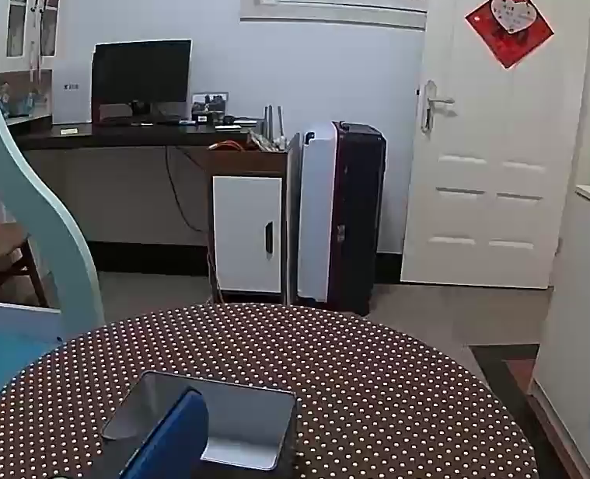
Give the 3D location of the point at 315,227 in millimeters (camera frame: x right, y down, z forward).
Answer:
(82, -48, 1962)

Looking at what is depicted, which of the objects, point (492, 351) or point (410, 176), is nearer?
point (492, 351)

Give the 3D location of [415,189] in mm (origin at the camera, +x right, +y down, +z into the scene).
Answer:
(575, -246, 2251)

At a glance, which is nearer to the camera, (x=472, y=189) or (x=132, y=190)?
(x=472, y=189)

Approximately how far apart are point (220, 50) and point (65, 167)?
106.5cm

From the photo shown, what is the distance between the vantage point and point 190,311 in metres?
0.661

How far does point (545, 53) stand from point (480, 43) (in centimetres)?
33.3

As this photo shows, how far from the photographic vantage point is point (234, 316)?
649 mm

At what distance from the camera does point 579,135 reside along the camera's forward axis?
2064 mm

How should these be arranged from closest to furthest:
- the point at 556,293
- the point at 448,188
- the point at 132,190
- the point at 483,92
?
the point at 556,293 → the point at 483,92 → the point at 448,188 → the point at 132,190

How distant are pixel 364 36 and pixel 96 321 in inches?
69.98

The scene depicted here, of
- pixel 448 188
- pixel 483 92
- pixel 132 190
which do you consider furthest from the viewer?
pixel 132 190

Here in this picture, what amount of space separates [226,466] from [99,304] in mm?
779

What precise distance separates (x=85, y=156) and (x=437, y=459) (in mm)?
2480

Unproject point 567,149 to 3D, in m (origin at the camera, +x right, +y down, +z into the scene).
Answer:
(1.344, -0.471, 2.095)

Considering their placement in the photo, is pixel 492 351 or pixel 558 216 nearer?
pixel 492 351

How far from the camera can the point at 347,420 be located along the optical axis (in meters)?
0.448

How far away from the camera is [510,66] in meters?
2.004

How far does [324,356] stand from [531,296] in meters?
2.098

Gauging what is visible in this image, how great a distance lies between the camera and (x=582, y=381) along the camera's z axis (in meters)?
1.131

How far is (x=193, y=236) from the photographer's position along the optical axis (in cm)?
251.4

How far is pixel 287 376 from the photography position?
52.1 cm

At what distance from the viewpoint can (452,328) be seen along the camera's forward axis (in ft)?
6.599
